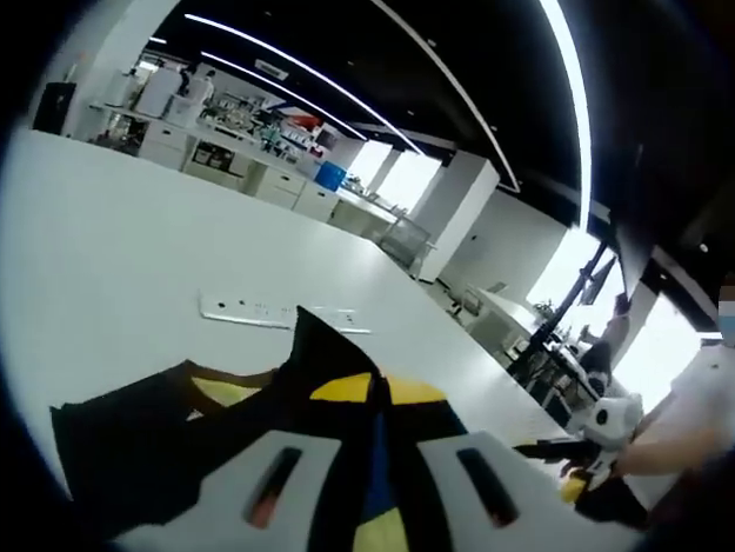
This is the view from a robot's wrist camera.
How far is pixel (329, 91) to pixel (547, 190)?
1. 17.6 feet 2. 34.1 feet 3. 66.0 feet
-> 1
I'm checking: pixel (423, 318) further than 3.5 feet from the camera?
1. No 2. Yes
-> 1
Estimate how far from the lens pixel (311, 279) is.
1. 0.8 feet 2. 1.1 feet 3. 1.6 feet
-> 3
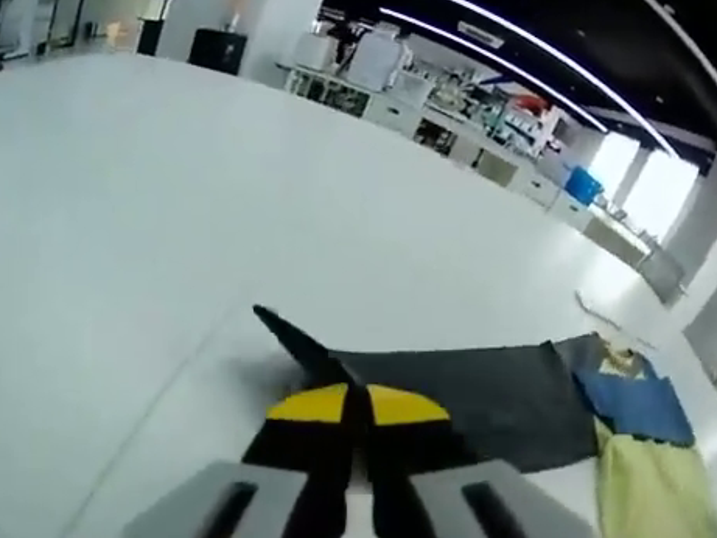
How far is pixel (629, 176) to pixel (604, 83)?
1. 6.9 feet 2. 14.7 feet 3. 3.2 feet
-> 1
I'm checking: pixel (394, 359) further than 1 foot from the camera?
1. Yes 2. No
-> 2
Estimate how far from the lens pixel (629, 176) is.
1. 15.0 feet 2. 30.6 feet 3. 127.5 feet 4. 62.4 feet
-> 1
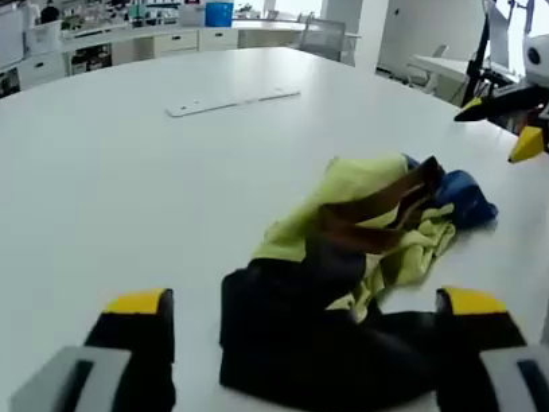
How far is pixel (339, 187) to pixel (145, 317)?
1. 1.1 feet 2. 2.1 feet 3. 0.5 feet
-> 3
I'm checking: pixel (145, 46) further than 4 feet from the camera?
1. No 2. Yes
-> 2
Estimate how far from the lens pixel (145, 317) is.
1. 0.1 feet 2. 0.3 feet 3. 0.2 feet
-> 2
